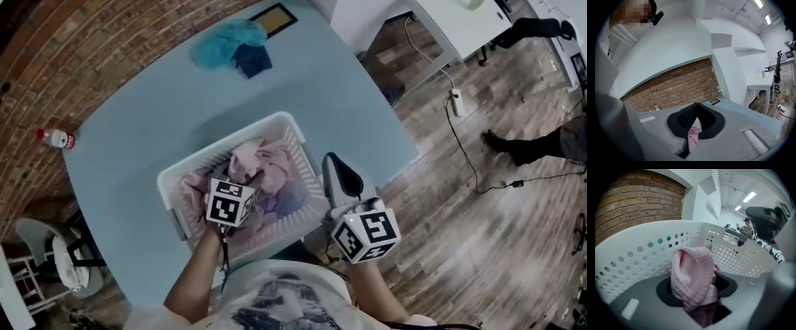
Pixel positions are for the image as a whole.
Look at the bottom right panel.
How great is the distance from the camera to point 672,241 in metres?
0.106

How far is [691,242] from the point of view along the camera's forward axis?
0.152 m

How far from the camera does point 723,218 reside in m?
4.142

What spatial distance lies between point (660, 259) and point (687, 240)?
0.092m

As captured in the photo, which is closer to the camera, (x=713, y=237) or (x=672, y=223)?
(x=672, y=223)

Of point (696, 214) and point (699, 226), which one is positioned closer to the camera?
point (699, 226)

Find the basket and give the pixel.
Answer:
(642, 254)

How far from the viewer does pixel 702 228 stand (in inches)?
6.52

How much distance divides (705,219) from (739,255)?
5.806 ft

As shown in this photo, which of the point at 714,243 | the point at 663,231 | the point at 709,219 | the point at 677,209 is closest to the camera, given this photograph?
the point at 663,231

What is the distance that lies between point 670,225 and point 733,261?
9.31 inches

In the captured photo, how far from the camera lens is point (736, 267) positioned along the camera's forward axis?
15.8 centimetres

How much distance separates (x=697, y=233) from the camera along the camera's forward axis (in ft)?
0.525

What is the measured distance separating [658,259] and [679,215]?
0.712 metres

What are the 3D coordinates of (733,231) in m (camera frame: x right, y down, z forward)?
(0.120, -0.049, 0.125)

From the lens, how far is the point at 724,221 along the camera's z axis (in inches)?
164.71

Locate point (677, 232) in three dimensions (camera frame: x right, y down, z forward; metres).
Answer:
(-0.041, -0.033, 0.098)

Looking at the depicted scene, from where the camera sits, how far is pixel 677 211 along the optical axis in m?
0.542
